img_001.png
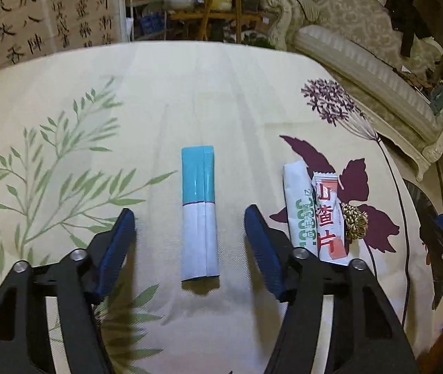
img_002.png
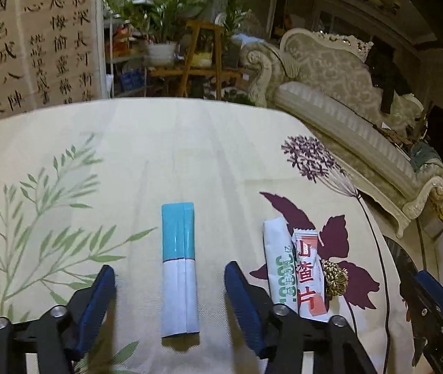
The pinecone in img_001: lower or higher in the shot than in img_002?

higher

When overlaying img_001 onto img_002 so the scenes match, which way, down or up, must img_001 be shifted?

down

